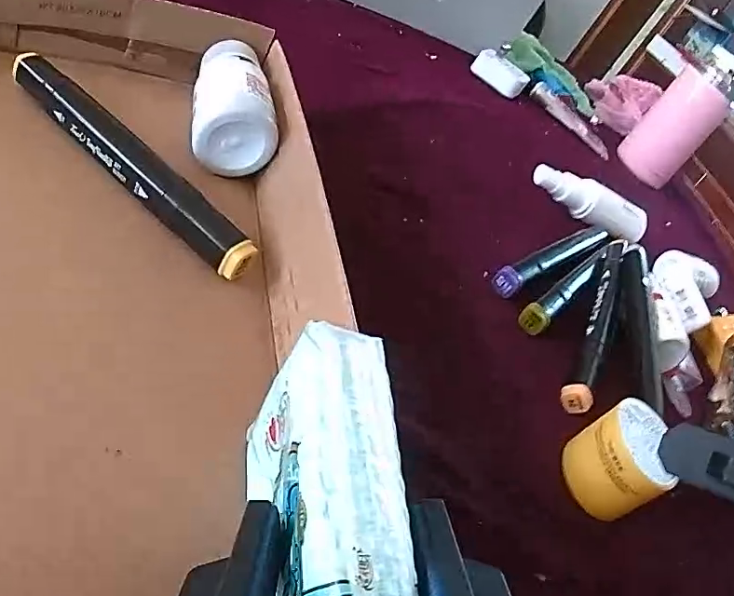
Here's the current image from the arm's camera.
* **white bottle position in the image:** (235, 109)
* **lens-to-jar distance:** 18.6 cm.
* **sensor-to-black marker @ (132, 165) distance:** 18.0 cm.
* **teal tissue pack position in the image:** (333, 491)
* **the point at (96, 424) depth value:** 13.0 cm.
